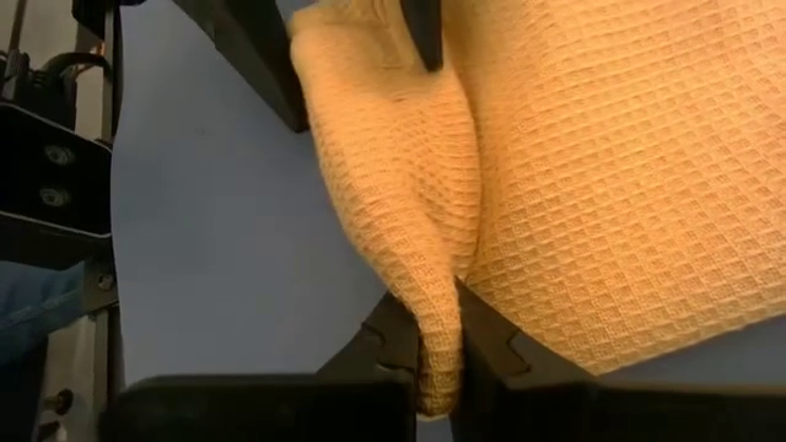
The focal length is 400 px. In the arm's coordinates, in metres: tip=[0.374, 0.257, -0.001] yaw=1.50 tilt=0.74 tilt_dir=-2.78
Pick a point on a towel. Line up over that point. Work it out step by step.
Towel: at (434, 322)
Where the gripper would land: (432, 290)
Error right in the picture ~ 0.008 m
Error up in the picture ~ -0.009 m
Picture right, in the arm's axes = (cos(yaw), sin(yaw)) = (cos(1.50), sin(1.50)) = (0.071, 0.997)
Picture up, in the arm's axes = (-sin(yaw), cos(yaw)) = (-0.997, 0.071)
Move = error right * picture right + error up * picture up = 0.008 * (0.071, 0.997) + (-0.009) * (-0.997, 0.071) = (0.010, 0.007) m
Target = tip + move = (0.374, 0.257) + (0.010, 0.007) = (0.384, 0.264) m
Distance to move = sqrt(0.010**2 + 0.007**2) = 0.012 m
Already lined up (within 0.02 m)? 0.012 < 0.02, so yes
